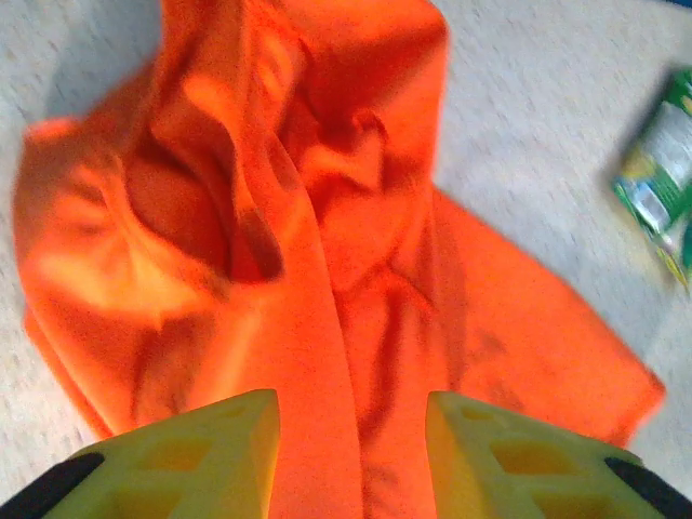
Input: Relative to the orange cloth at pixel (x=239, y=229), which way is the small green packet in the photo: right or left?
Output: right
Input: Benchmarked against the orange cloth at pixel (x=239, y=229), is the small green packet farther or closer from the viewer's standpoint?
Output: farther
